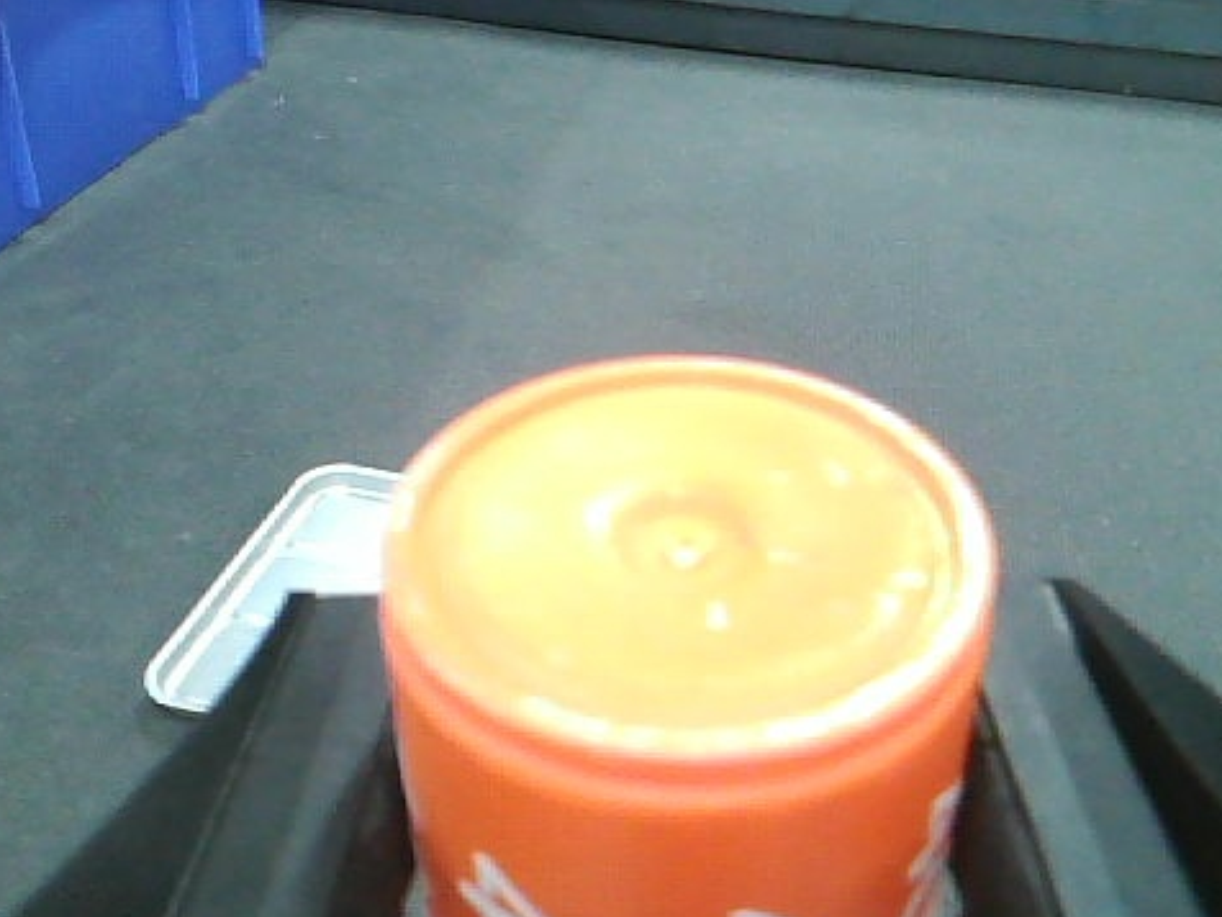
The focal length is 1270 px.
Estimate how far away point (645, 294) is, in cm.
74.3
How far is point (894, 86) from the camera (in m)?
1.061
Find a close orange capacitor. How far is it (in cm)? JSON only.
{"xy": [689, 628], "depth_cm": 8.4}
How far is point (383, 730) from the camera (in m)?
0.114
